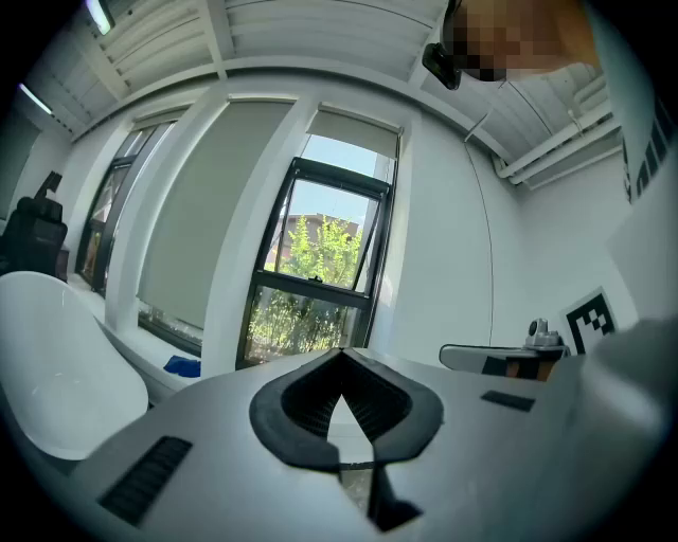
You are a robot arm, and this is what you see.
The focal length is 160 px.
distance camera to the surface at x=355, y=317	1.086 meters.
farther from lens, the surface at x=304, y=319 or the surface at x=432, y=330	The surface at x=304, y=319.
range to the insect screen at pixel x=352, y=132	1.049 meters.
